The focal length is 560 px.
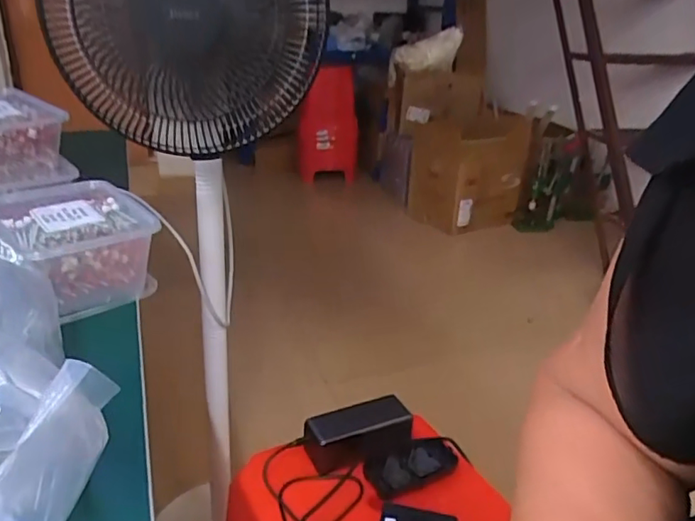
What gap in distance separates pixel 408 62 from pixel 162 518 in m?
1.92

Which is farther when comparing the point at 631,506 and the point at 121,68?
the point at 121,68

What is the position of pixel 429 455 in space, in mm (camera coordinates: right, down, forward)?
(100, 237, 690)

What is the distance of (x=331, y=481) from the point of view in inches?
26.58

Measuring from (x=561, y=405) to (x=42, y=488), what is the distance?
0.26 m

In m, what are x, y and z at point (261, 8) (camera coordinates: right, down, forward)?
(-0.123, -0.360, 0.798)

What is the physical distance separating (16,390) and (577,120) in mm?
2633

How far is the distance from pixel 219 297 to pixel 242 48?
17.35 inches

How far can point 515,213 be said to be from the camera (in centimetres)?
255.6

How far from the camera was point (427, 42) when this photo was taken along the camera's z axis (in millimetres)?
2354

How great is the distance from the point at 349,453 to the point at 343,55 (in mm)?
2063

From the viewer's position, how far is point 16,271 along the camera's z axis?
1.268 feet

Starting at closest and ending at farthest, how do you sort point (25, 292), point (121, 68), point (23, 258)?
point (25, 292), point (23, 258), point (121, 68)

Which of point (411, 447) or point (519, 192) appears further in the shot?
point (519, 192)

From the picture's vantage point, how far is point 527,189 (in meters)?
2.54

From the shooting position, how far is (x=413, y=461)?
683mm

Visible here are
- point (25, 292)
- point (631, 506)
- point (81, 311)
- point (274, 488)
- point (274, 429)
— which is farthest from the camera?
point (274, 429)

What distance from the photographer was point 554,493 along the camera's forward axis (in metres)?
0.26

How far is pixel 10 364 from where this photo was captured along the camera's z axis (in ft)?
0.93

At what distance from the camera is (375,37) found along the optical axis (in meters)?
2.48

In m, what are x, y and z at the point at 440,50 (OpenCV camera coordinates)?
(0.410, -0.930, 2.516)

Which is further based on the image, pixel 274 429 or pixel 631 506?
pixel 274 429

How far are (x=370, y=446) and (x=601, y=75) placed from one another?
94.19 inches
